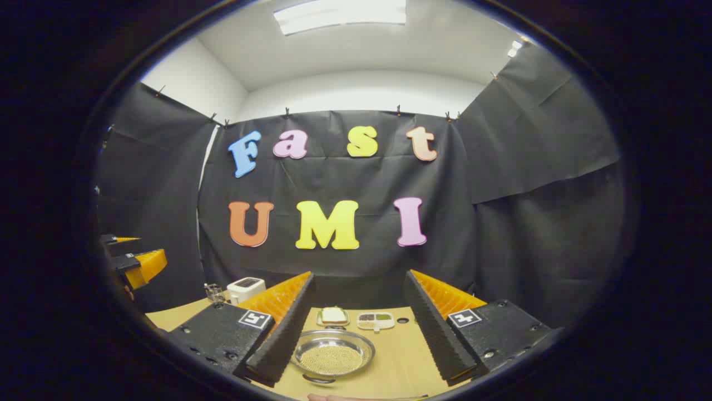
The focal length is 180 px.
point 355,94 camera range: 152.9 cm
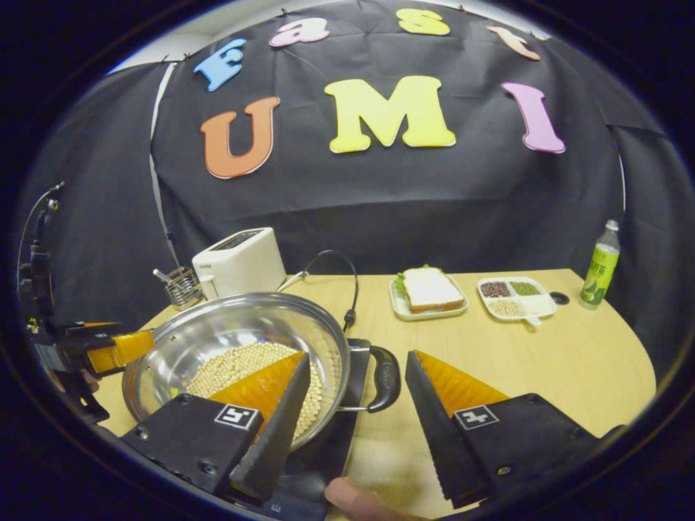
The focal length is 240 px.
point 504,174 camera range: 51.0 cm
